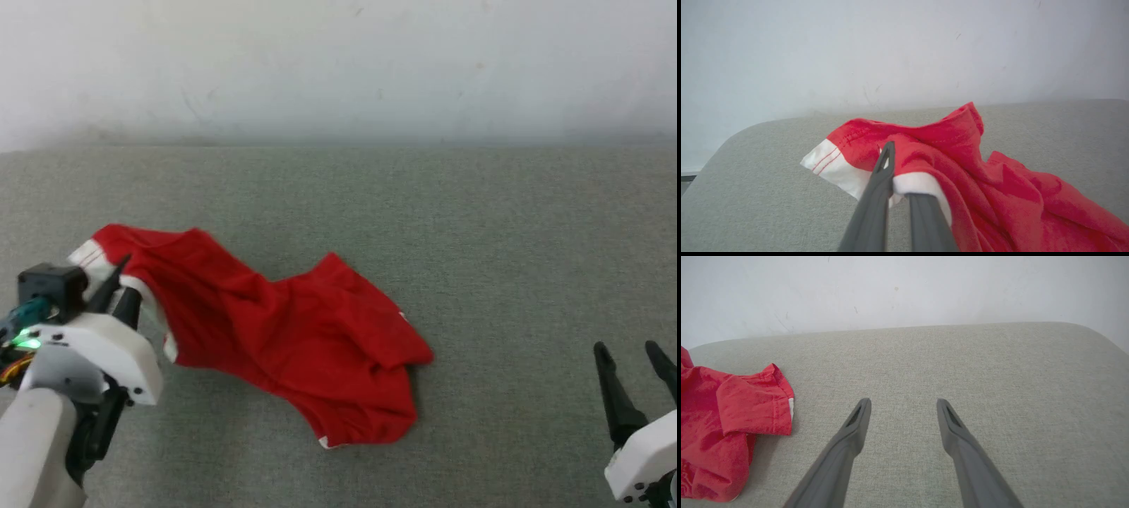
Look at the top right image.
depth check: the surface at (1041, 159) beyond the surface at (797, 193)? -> yes
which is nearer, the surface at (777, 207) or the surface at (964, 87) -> the surface at (777, 207)
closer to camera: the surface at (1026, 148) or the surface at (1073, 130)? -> the surface at (1026, 148)
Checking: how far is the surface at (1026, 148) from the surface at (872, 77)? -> about 37.7 cm
